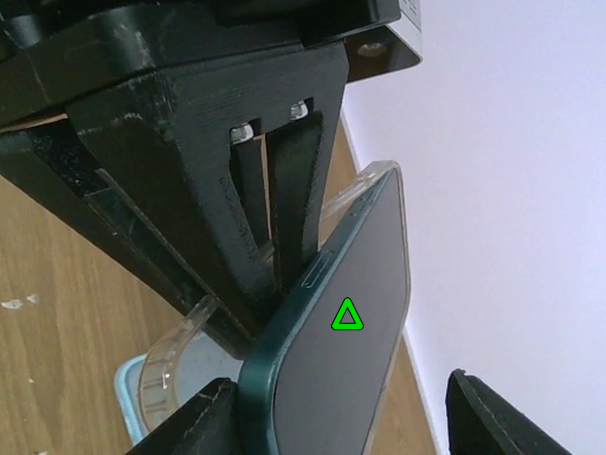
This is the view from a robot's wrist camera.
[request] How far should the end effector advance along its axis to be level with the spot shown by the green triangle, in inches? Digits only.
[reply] 1.6
